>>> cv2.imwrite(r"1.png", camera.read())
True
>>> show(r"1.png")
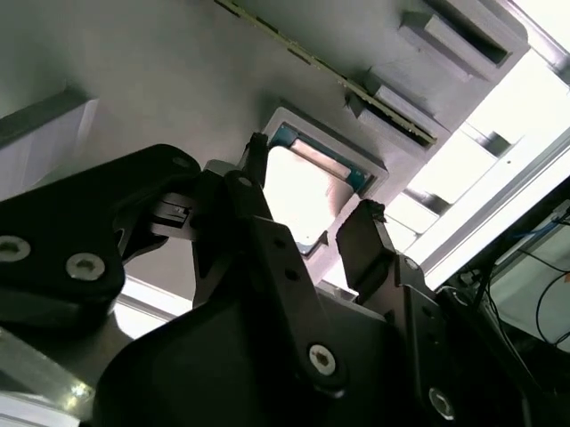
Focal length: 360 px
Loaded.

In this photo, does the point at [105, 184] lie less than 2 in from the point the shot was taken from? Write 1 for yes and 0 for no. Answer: 0
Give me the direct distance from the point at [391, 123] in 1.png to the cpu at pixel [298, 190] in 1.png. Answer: The estimated distance from the cpu at pixel [298, 190] in 1.png to the point at [391, 123] in 1.png is 1.9 in.
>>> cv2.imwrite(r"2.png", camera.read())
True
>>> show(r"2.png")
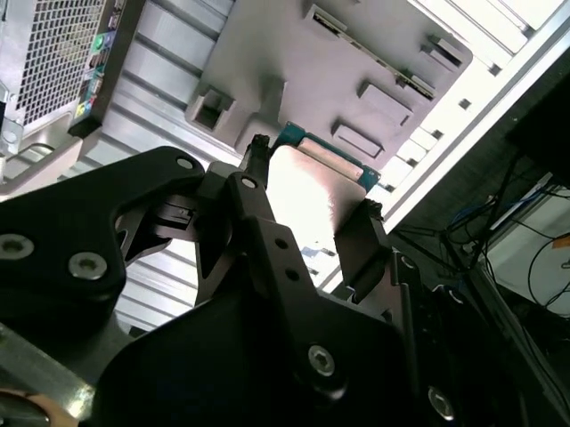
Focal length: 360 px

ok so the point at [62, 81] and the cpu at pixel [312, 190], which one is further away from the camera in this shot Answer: Of the point at [62, 81] and the cpu at pixel [312, 190], the more remote from the camera is the point at [62, 81].
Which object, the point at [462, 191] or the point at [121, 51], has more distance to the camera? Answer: Comparing the point at [462, 191] with the point at [121, 51], the object at greater depth is the point at [462, 191].
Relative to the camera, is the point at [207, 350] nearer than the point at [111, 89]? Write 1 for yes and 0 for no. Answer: 1
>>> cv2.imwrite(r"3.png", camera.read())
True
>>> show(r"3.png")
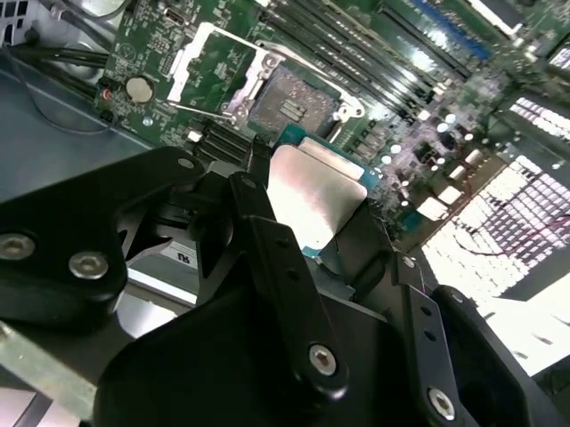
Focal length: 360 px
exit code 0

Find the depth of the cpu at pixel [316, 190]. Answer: The camera sees the cpu at pixel [316, 190] at a depth of 5.8 in.
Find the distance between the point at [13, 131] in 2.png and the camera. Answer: Looking through the camera, the point at [13, 131] in 2.png is about 9.1 in away.
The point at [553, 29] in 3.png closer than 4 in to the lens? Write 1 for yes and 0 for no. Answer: 0
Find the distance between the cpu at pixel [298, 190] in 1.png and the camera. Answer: The cpu at pixel [298, 190] in 1.png sits 6.2 in from the camera.
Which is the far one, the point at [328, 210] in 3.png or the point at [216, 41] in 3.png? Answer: For the point at [328, 210] in 3.png versus the point at [216, 41] in 3.png, the deeper object is the point at [216, 41] in 3.png.
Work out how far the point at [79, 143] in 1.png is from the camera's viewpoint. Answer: The distance between the camera and the point at [79, 143] in 1.png comes out to 6.4 in.
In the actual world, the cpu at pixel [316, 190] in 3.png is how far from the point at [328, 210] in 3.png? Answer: The estimated distance from the point at [328, 210] in 3.png to the cpu at pixel [316, 190] in 3.png is 0.4 in.
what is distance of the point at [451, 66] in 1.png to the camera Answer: Judging by eye, the point at [451, 66] in 1.png is 5.6 in from the camera.
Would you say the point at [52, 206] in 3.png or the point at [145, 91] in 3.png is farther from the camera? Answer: Looking at the point at [52, 206] in 3.png and the point at [145, 91] in 3.png, the one further back is the point at [145, 91] in 3.png.
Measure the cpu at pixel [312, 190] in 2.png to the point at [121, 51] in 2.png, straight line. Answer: Taking depth into account, the cpu at pixel [312, 190] in 2.png and the point at [121, 51] in 2.png are 11.3 in apart.
